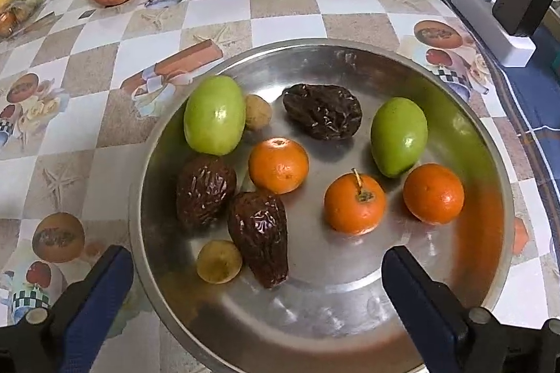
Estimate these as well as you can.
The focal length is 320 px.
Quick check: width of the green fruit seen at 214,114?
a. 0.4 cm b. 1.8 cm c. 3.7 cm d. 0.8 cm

c. 3.7 cm

